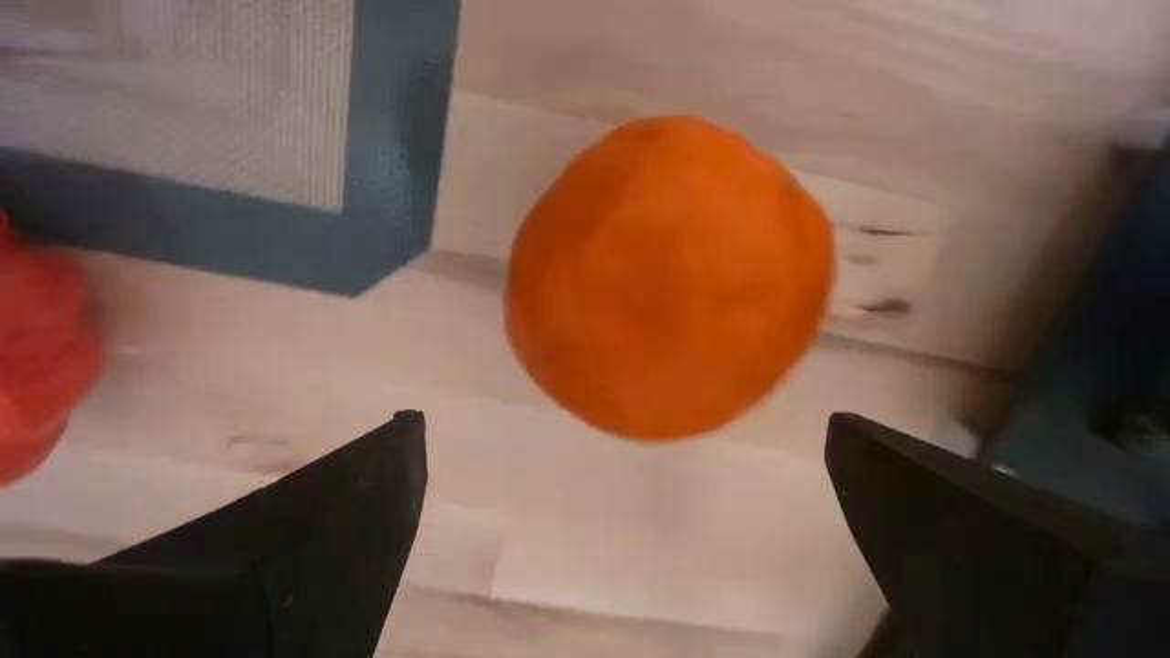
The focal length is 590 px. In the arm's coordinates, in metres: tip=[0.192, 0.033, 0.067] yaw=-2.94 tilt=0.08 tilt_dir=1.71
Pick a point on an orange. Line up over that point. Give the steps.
Orange: pixel (668, 275)
Where the gripper would land: (628, 384)
Gap right in the image ≈ 0.007 m
Gap up in the image ≈ 0.024 m
Image right, in the arm's axes = (cos(yaw), sin(yaw)) = (cos(-2.94), sin(-2.94)) = (-0.980, -0.200)
Image up, in the arm's axes = (-sin(yaw), cos(yaw)) = (0.200, -0.980)
Move = gap right · image right + gap up · image up = 0.007 · (-0.980, -0.200) + 0.024 · (0.200, -0.980) = (-0.002, -0.025) m
New position = tip + move = (0.192, 0.033) + (-0.002, -0.025) = (0.190, 0.008) m
Distance to move = √((-0.002)² + (-0.025)²) = 0.025 m
Lined up before the move (within 0.02 m)? 0.025 ≥ 0.02, so no
